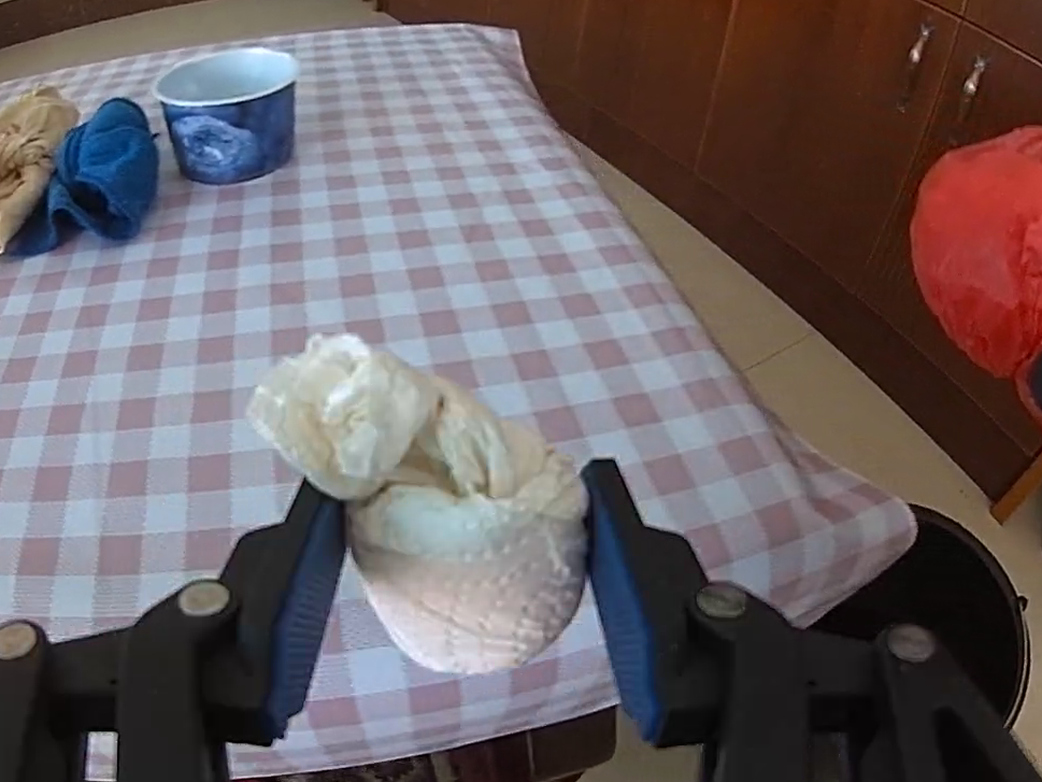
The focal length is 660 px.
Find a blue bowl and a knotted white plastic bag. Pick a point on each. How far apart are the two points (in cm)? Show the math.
Blue bowl: pixel (229, 101), depth ≈ 29.6 cm
Knotted white plastic bag: pixel (462, 509), depth ≈ 9.9 cm
Offset in the image plane ≈ 17.3 cm
Depth offset = 29.6 − 9.9 = 19.7 cm
Total distance = √(offset in the image plane² + depth offset²) = √(17.3² + 19.7²) = 26.2 cm
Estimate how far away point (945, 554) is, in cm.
42.2
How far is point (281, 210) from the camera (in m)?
0.315
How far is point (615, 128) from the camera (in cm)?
129.1
